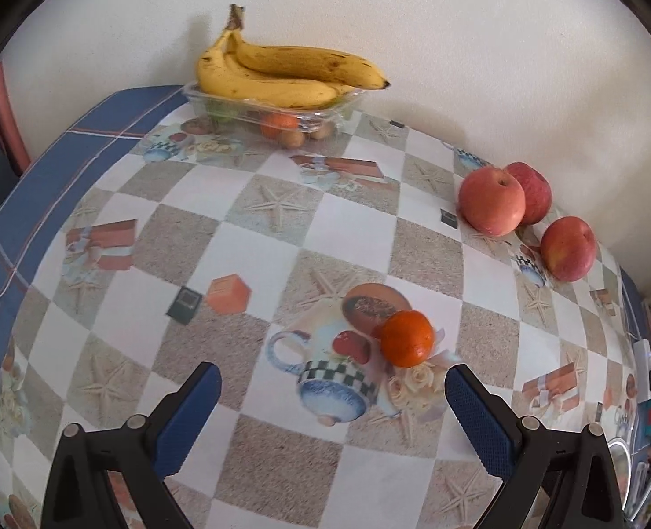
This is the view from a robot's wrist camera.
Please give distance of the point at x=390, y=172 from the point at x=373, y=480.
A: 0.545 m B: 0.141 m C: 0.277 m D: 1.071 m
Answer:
C
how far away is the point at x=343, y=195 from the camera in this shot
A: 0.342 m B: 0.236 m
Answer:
B
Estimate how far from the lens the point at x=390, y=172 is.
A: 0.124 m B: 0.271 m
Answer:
B
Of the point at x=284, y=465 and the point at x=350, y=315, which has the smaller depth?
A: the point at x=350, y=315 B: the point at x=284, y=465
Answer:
B
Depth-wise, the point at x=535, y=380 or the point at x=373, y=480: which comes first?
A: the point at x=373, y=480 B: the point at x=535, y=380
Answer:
A
